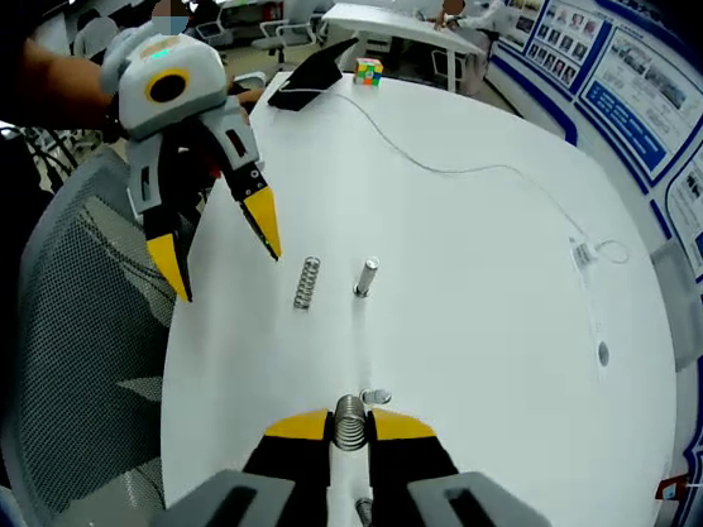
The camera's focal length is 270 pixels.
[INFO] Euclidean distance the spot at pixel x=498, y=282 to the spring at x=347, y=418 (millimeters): 269
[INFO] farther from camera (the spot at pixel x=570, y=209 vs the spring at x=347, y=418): spot at pixel x=570, y=209
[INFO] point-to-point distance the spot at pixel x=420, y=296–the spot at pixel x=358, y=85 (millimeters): 517
